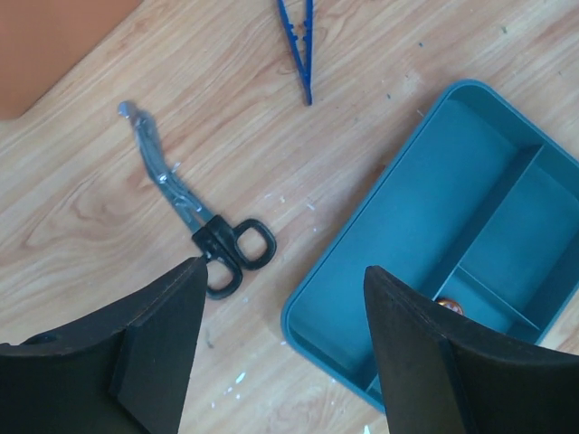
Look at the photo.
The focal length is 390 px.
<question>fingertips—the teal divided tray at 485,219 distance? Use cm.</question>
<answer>18.8</answer>
